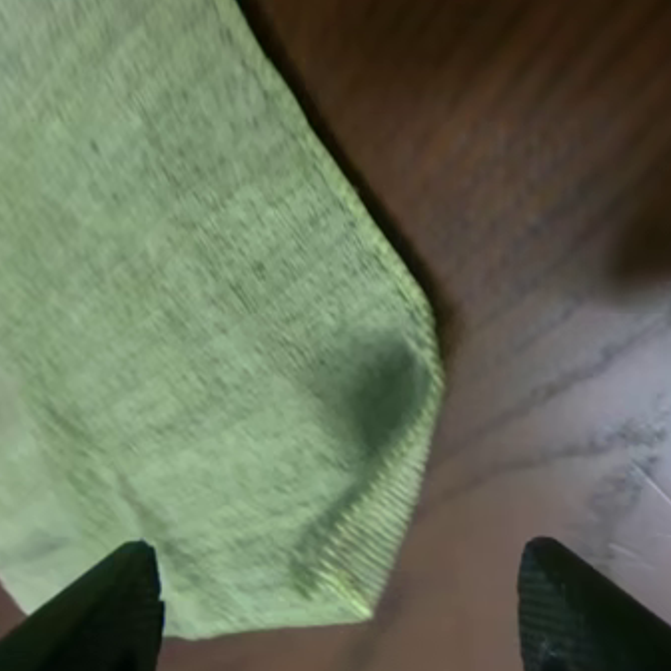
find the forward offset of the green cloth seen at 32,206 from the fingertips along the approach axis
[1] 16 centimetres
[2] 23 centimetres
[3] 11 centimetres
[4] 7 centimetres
3
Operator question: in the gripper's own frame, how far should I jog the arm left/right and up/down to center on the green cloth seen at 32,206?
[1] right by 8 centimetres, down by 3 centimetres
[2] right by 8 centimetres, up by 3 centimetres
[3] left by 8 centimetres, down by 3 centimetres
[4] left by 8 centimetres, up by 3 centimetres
4
